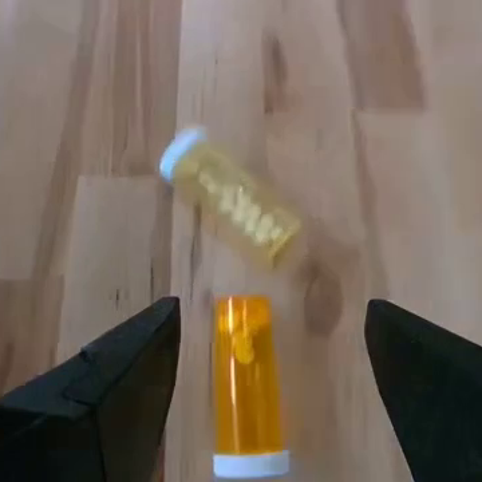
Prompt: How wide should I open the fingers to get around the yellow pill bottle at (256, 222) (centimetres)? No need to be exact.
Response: 3 cm.

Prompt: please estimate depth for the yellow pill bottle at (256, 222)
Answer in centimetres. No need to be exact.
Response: 20 cm.

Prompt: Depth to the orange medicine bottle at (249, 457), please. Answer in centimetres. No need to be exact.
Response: 15 cm.

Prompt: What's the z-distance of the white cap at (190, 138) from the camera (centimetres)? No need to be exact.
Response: 18 cm.

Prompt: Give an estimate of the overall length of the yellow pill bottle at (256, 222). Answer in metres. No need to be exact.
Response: 0.07 m.

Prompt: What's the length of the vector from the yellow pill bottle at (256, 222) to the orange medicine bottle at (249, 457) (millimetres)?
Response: 96 mm.

